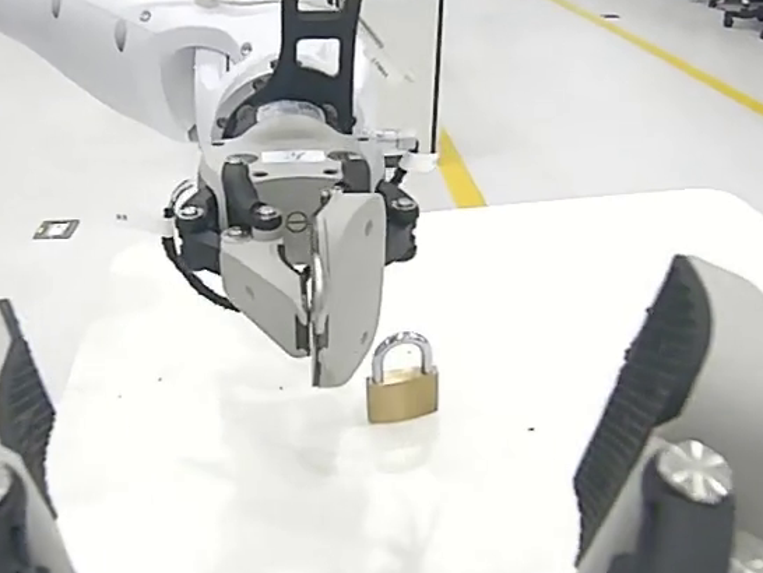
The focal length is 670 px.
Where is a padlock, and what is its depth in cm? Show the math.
Position in the image: (403, 382)
Edges: (367, 379), (438, 374)
Size in the image = sqrt((438 - 367)^2 + (379 - 374)^2) = 71 px
Physical size ≈ 4.3 cm
Distance = focal length * physical size / size in the image = 670 * 4.3 / 71 = 40.6 cm
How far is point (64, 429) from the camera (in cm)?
43.5
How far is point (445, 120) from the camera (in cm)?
301.0
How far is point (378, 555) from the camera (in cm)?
34.0
